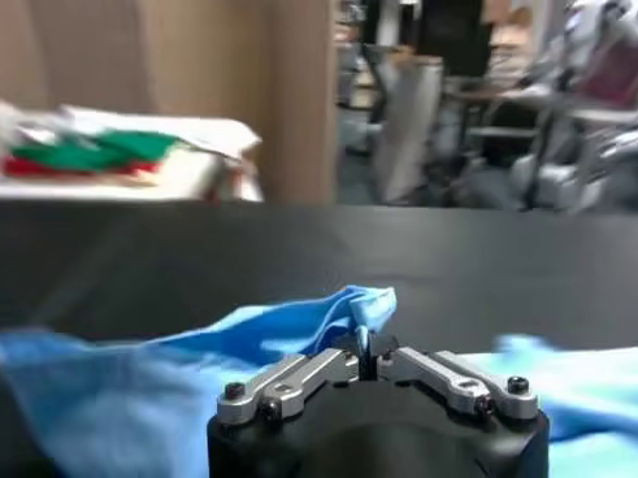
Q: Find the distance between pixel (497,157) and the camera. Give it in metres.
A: 3.757 m.
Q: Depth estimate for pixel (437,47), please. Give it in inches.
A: 79.7 in.
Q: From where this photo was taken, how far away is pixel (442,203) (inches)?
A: 96.5 in.
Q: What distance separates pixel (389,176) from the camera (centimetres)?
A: 273.2 cm.
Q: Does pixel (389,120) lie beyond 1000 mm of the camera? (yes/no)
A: Yes.
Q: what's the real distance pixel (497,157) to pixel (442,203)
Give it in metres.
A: 1.665 m.
